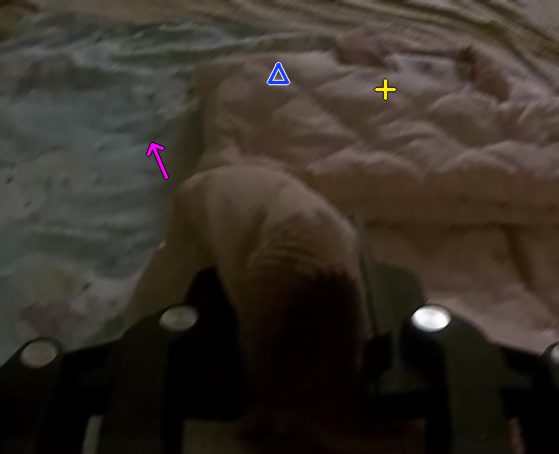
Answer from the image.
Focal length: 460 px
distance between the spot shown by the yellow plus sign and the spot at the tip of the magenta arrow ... 0.24 m
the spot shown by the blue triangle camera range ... 0.42 m
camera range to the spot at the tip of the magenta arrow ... 0.44 m
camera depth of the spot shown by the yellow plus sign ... 0.42 m
